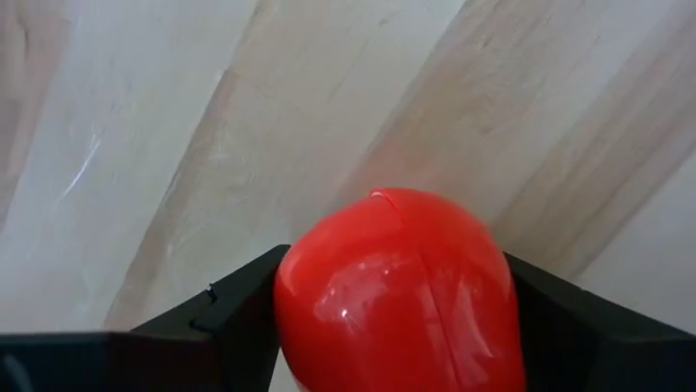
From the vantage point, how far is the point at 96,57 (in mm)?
101

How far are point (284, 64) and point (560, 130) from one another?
3.25 inches

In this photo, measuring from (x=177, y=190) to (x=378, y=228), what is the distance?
72 millimetres

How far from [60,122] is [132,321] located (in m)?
0.073

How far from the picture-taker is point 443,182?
10.9 cm

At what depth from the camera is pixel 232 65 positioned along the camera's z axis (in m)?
0.100

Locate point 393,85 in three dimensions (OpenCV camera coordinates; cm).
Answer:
(1.2, -3.3, 10.0)

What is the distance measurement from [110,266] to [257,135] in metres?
0.072

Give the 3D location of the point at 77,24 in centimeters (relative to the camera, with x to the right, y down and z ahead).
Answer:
(-7.7, -4.9, 9.8)

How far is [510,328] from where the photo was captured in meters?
0.071

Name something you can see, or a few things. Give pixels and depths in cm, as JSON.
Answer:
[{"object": "red ball", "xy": [397, 288], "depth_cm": 6.8}]

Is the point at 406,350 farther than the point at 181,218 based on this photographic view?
No

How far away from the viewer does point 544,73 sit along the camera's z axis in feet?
0.322

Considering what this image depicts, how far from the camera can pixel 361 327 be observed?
0.068 metres

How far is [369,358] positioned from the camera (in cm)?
6.8

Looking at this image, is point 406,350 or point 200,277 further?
point 200,277

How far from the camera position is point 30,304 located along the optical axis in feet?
0.420
